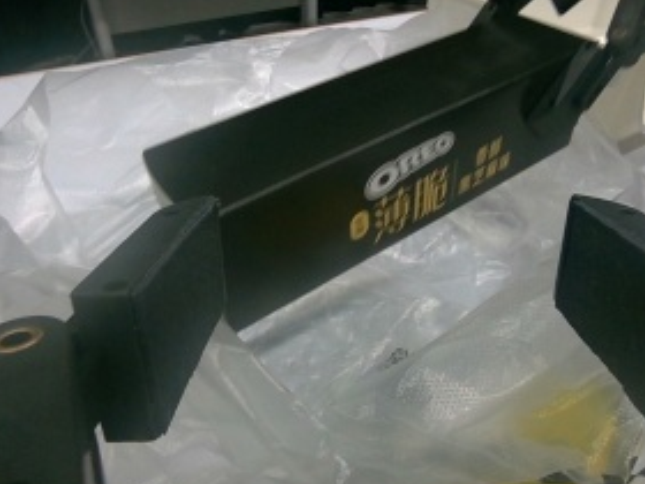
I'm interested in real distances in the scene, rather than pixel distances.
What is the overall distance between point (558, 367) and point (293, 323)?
123mm

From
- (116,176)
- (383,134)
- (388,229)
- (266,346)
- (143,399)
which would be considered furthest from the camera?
(116,176)

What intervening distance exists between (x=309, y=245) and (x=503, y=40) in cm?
12.8

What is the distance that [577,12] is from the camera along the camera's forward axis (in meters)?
0.549

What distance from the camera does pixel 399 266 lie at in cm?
26.7

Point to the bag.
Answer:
[422, 411]

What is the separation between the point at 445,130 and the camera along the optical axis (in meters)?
0.184

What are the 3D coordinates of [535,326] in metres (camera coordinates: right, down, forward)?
(0.068, 0.027, 0.156)

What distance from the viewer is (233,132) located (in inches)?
7.06

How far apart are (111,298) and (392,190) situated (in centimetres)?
13.1

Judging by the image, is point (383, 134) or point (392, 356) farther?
point (392, 356)

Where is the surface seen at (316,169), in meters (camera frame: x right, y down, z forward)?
(-0.002, -0.024, 0.163)

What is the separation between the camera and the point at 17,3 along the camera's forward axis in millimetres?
1616

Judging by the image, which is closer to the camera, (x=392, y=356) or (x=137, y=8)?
(x=392, y=356)

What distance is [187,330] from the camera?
9.0 centimetres

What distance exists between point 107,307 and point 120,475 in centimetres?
13.0

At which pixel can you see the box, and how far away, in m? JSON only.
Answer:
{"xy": [376, 178], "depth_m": 0.179}

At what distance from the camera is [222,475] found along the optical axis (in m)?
0.175

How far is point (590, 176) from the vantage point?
0.272m
